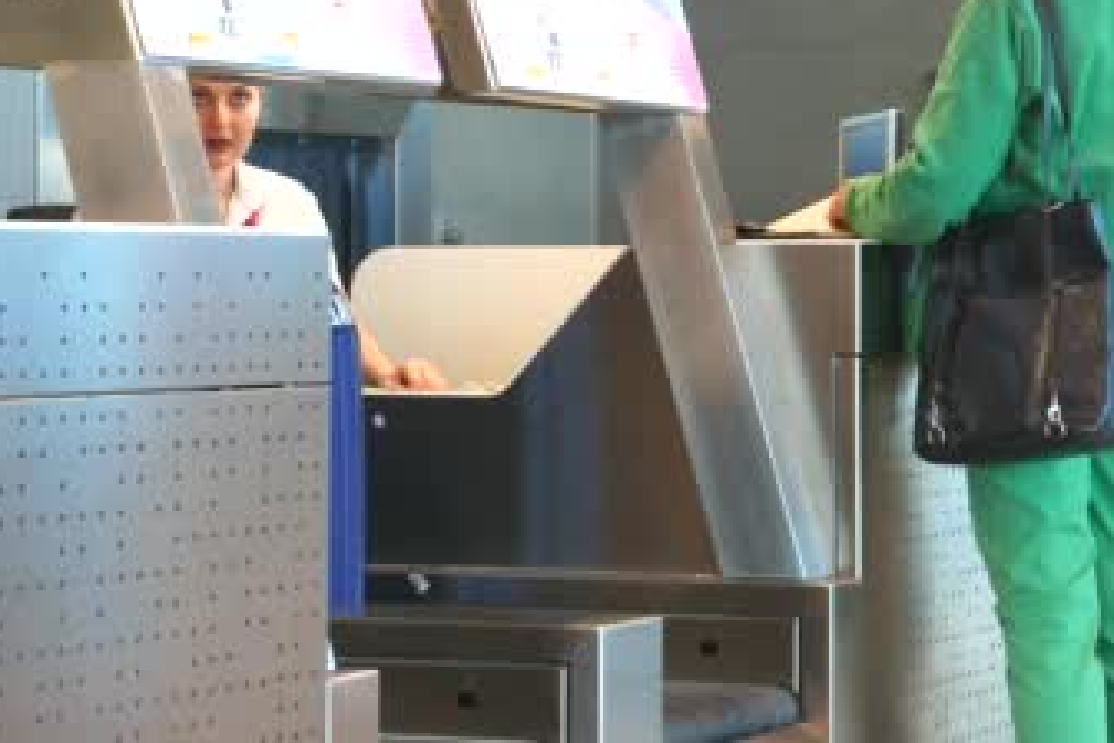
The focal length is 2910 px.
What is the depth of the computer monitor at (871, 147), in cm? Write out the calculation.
Opposite edges: (867, 112), (867, 175)
Real size ≈ 10.0 cm
Apparent size = 175 - 112 = 63 px
Depth = focal length * real size / apparent size = 2910 * 10.0 / 63 = 461.9 cm
